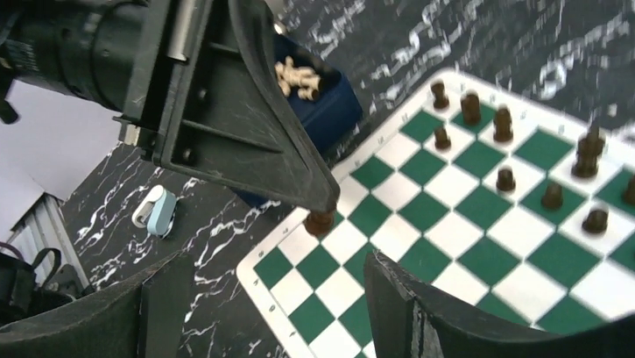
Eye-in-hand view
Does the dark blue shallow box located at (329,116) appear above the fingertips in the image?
Yes.
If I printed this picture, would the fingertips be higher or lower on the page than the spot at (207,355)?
The fingertips are higher in the picture.
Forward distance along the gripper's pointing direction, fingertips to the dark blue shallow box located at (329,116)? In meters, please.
0.28 m more.
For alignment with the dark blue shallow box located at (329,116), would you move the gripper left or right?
For the dark blue shallow box located at (329,116), it's right.
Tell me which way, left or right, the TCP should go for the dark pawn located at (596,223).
I'm going with right.
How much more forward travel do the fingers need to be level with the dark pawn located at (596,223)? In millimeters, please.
89 mm or so.
